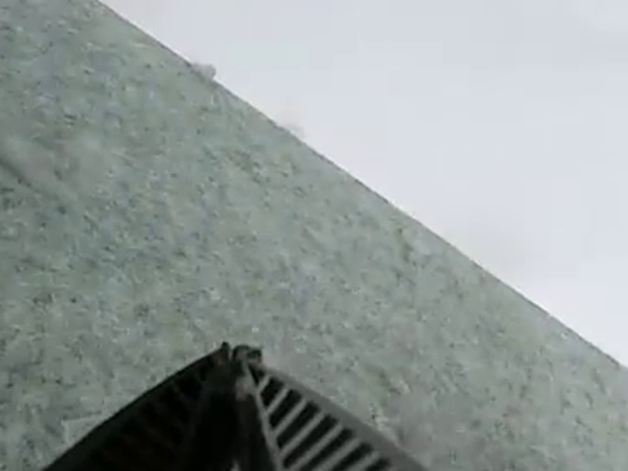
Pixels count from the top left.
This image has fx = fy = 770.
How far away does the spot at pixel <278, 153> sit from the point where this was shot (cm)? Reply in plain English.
The spot at pixel <278, 153> lies at roughly 44.0 cm from the camera.

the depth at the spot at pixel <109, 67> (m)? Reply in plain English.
In this image, the depth of the spot at pixel <109, 67> is roughly 0.389 m.

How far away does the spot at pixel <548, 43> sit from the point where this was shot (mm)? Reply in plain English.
The spot at pixel <548, 43> has a depth from the camera of 429 mm.

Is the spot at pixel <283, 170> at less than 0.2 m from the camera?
No

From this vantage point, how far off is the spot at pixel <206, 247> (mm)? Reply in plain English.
The camera sees the spot at pixel <206, 247> at a depth of 340 mm.

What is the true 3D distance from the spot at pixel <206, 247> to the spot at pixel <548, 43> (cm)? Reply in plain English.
In the real scene, the spot at pixel <206, 247> and the spot at pixel <548, 43> are separated by 22.5 cm, point to point.

